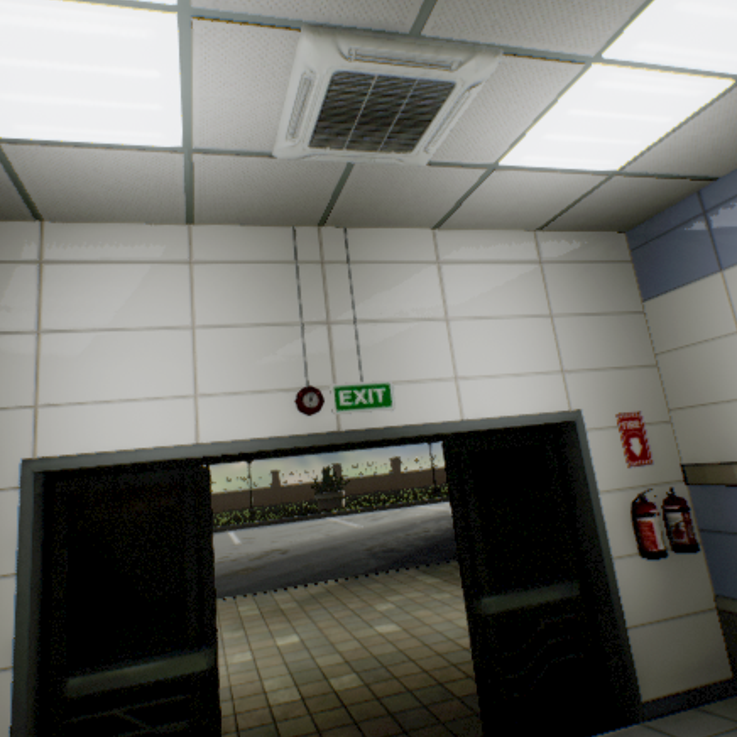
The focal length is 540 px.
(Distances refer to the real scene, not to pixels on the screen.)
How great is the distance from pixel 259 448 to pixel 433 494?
23.2 m

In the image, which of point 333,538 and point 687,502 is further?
point 333,538

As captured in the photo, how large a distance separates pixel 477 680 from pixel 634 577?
1.48m

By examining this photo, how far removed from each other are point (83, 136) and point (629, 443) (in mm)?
4615

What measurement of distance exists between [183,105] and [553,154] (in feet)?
7.79

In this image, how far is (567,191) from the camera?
13.6 feet

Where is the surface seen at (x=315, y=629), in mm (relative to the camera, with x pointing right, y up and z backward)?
(-714, -3352, -7237)

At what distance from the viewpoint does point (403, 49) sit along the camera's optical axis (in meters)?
2.41

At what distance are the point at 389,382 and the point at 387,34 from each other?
2.44 metres

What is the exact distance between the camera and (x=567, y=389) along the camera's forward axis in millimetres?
4660

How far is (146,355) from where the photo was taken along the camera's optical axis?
12.1 feet

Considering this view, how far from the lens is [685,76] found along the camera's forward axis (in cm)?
294

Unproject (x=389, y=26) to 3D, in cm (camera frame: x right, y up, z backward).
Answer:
(9, 152, -230)

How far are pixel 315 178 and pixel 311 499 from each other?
32.6m

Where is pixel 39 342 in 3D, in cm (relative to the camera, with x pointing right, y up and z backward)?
(-220, 18, -350)

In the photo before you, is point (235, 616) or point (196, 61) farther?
point (235, 616)

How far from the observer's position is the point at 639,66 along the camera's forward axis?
2821 millimetres

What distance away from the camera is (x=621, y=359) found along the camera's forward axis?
4891 millimetres

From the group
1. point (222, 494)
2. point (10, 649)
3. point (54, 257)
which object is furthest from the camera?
point (222, 494)

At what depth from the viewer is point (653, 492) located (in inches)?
185

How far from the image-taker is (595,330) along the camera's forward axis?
487 cm

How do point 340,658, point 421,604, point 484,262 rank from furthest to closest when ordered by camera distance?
point 421,604 → point 340,658 → point 484,262

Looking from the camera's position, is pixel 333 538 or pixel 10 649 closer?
pixel 10 649
